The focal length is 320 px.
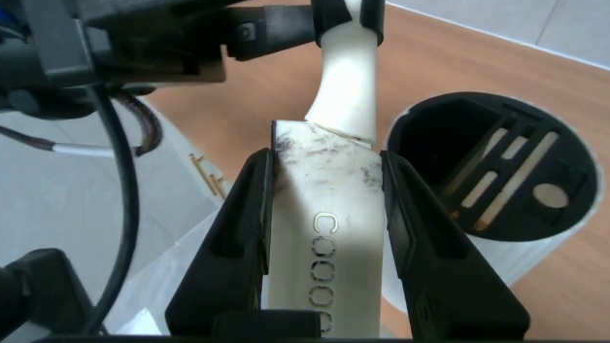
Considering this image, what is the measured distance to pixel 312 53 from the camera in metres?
0.763

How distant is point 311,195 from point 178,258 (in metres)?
1.357

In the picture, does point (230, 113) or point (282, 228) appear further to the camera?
point (230, 113)

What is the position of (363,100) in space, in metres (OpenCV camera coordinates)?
(0.025, -0.031, 0.137)

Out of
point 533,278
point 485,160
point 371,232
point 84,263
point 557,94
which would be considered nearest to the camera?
point 371,232

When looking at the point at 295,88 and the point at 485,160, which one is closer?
the point at 485,160

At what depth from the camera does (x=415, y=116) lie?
10.68 inches

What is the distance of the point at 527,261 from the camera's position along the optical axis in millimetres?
221

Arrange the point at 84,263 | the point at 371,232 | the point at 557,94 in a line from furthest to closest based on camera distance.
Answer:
the point at 84,263 → the point at 557,94 → the point at 371,232

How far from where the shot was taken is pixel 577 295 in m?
0.360

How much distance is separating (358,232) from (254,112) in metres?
0.555

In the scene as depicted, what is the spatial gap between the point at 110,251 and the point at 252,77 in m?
0.889

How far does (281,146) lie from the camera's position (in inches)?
5.25

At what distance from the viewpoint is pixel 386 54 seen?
28.32 inches

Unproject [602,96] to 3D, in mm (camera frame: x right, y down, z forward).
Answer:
(509, -128, 536)

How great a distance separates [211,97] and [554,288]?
2.209ft

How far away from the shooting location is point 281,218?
0.128 m

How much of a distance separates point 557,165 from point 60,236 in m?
1.258

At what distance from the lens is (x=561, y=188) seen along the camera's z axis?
0.224 meters

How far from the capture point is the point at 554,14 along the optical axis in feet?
1.851

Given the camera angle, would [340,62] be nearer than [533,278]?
Yes

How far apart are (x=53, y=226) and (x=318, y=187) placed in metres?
1.169

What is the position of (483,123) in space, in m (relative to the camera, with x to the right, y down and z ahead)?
(0.156, -0.042, 0.276)
